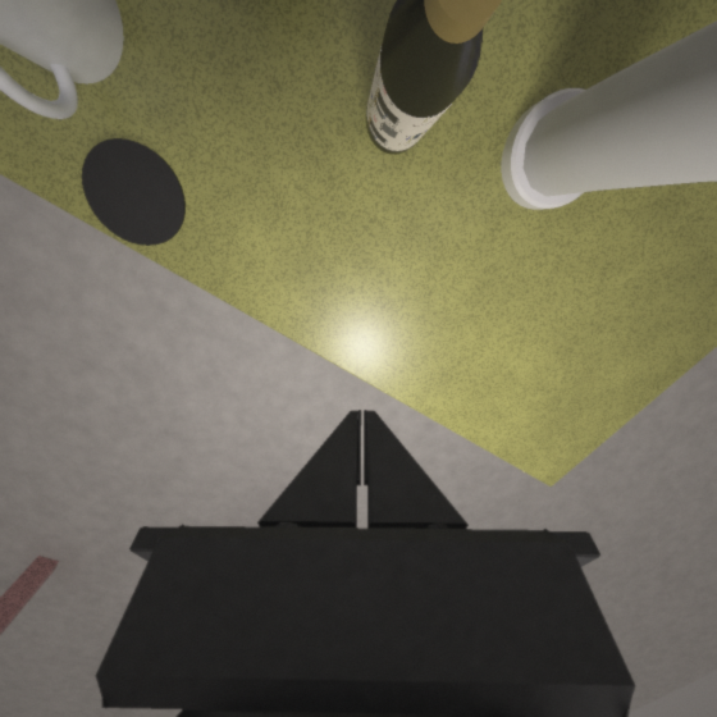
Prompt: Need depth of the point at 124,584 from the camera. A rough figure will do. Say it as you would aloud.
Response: One hundred fifty-seven centimetres.

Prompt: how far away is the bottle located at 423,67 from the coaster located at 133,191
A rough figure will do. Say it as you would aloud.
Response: Twenty-seven centimetres.

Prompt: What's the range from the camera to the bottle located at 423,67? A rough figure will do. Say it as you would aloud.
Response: Fourteen centimetres.

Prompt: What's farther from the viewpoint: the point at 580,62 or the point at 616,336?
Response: The point at 616,336.

